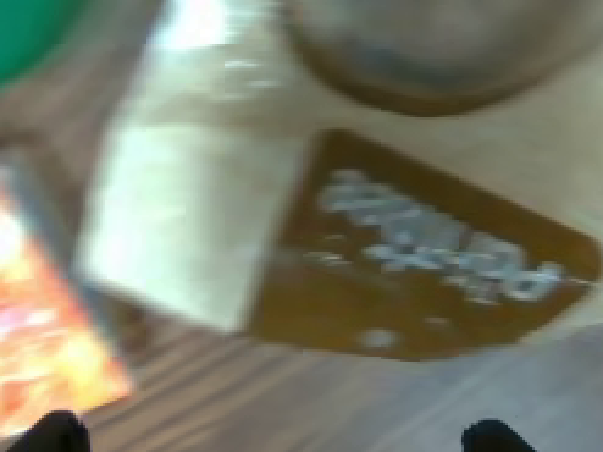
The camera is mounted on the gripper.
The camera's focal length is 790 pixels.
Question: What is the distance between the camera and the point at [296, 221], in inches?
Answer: around 7.4 in

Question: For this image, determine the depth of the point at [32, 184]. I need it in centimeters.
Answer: around 23.0 cm

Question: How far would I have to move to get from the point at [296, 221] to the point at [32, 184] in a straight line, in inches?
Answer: around 3.5 in

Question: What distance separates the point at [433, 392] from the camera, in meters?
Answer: around 0.247 m

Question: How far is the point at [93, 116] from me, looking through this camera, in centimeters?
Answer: around 22.1 cm

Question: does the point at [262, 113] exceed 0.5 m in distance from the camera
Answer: nope

